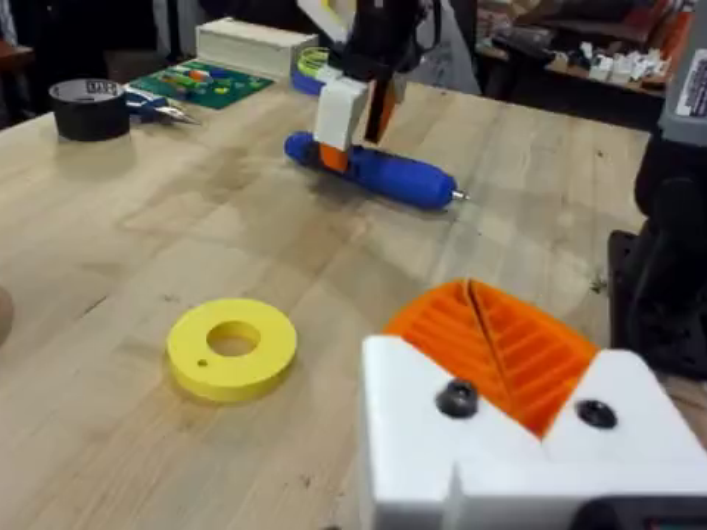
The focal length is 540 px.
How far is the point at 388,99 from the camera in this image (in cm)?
54.5

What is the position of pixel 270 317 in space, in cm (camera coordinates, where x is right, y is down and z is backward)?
(-6.2, 3.9, -39.5)

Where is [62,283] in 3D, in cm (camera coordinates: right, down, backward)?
(-23.4, 1.5, -42.3)

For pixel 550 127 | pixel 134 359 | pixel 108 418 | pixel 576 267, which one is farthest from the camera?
pixel 550 127

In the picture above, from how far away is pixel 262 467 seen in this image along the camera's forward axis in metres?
0.311

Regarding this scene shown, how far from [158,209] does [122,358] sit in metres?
0.204

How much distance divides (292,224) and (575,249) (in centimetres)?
29.2

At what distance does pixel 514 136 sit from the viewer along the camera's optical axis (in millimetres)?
813

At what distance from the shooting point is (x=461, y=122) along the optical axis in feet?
2.722

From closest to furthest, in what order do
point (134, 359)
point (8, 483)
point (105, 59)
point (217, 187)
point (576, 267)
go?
1. point (8, 483)
2. point (134, 359)
3. point (576, 267)
4. point (217, 187)
5. point (105, 59)

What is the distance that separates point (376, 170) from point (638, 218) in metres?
0.315

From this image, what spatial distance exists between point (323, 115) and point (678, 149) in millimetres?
307

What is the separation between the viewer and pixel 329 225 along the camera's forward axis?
54.2cm

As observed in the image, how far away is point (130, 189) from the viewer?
21.84 inches

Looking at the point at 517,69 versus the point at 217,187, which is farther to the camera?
the point at 517,69

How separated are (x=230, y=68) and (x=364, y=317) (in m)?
0.653

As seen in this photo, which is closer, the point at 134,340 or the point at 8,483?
the point at 8,483

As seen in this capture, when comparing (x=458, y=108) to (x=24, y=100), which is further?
(x=24, y=100)

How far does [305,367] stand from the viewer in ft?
1.247

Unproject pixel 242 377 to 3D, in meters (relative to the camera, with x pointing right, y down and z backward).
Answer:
(-0.072, 0.073, -0.345)

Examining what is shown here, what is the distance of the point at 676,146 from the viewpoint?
38.5 cm

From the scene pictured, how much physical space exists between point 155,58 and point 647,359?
242.9 cm

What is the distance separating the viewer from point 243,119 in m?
0.742
